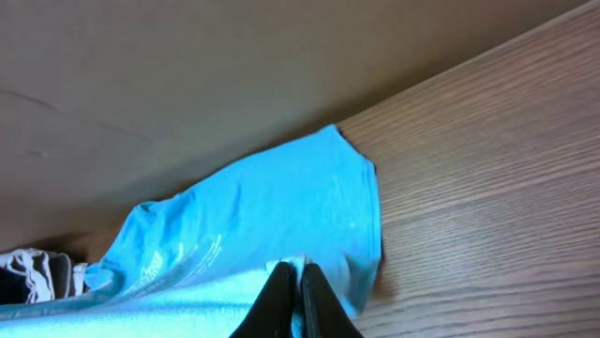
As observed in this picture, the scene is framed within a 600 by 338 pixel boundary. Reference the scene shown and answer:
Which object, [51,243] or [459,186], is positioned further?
[51,243]

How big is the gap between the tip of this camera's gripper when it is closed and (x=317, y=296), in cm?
2.7

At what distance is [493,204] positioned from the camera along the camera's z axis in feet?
1.07

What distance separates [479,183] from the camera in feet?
1.11

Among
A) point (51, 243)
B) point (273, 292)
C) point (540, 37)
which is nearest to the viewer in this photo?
point (273, 292)

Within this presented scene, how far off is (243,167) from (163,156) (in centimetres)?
13.0

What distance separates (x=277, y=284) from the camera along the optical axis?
7.6cm

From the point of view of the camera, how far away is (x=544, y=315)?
275mm

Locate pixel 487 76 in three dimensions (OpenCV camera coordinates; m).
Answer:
(0.235, -0.113, 0.373)

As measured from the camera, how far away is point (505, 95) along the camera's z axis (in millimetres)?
356

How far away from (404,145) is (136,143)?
375 millimetres

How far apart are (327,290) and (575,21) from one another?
455 millimetres

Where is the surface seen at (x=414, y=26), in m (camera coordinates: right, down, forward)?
(0.133, -0.159, 0.340)

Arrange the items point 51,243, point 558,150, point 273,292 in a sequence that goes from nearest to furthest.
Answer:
point 273,292 → point 558,150 → point 51,243

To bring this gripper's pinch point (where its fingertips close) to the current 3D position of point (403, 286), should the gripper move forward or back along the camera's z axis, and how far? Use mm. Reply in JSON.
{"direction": "forward", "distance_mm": 249}

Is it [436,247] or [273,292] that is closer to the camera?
[273,292]

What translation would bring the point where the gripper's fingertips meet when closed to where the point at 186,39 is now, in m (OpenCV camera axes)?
(-0.110, -0.162, 0.206)

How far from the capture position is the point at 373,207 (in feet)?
1.29

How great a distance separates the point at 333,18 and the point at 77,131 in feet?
1.14

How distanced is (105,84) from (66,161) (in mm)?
188

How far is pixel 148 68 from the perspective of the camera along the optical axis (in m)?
0.32

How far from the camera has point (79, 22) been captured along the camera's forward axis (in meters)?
0.26

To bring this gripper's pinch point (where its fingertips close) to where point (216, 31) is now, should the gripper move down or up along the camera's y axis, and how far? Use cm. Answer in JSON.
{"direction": "up", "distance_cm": 16.9}

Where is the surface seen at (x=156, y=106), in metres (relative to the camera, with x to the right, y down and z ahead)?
(-0.175, -0.076, 0.376)

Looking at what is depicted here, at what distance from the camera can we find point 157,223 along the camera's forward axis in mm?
589

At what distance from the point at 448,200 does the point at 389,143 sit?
107 millimetres

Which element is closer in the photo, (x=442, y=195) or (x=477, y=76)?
(x=442, y=195)
